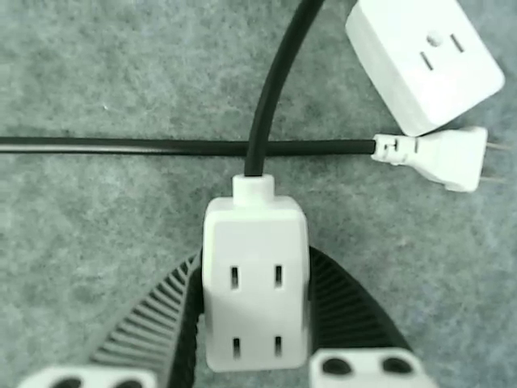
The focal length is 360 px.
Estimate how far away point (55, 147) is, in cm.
12.1
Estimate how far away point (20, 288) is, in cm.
12.5
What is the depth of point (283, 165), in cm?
13.4
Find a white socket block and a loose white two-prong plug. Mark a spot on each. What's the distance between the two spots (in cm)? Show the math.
White socket block: pixel (254, 283), depth ~ 10.2 cm
Loose white two-prong plug: pixel (444, 156), depth ~ 13.1 cm
Offset across the image ~ 7.8 cm
Depth offset = 13.1 - 10.2 = 2.9 cm
Distance = sqrt(offset across the image**2 + depth offset**2) = sqrt(7.8**2 + 2.9**2) = 8.3 cm
